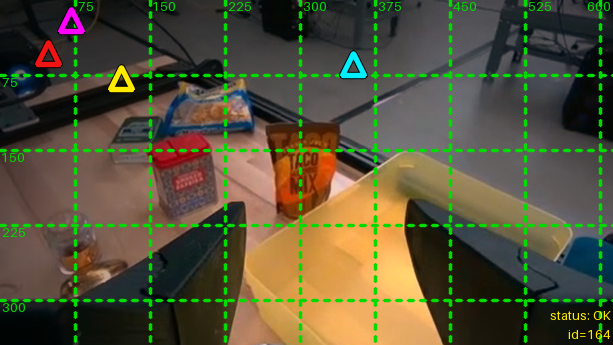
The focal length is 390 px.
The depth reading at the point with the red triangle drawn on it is 10.2 ft.
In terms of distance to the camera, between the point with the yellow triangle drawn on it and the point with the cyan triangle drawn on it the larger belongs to the point with the cyan triangle drawn on it.
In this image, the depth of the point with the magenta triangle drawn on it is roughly 12.8 ft.
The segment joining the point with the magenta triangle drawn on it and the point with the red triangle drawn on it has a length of 3.4 ft.
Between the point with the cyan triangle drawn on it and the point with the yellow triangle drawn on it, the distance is 8.5 ft.
